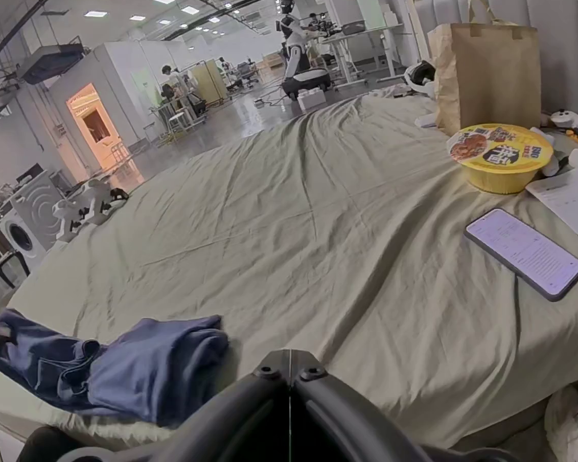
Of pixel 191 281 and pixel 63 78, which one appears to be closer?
pixel 191 281

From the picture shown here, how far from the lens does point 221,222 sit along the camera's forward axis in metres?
0.615

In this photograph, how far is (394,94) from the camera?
3.226 ft

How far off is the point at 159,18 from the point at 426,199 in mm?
8219

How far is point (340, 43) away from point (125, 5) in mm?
5816

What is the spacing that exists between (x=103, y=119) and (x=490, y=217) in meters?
8.281

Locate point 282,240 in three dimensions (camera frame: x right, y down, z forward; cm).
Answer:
(-1.0, 1.6, 48.8)

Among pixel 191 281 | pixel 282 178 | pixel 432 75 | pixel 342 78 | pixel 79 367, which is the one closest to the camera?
pixel 79 367

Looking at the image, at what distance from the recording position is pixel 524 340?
210 mm

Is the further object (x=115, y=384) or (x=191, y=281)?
(x=191, y=281)

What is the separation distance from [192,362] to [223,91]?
7211 millimetres

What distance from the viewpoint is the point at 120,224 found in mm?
901

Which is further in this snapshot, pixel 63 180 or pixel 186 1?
pixel 63 180

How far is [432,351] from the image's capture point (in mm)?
247

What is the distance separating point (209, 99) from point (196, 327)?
23.716 feet

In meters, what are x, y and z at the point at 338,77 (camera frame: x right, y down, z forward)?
(0.807, -2.513, 4.293)

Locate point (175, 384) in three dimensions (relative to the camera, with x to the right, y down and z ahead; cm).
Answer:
(-12.7, 17.2, 28.1)

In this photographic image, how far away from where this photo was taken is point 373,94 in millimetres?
1073

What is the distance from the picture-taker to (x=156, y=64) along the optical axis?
6.206m

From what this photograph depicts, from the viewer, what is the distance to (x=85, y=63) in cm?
534.6

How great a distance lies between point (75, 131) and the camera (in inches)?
240.26

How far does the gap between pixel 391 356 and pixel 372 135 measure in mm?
607

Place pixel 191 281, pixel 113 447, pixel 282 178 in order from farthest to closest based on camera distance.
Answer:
pixel 282 178
pixel 191 281
pixel 113 447
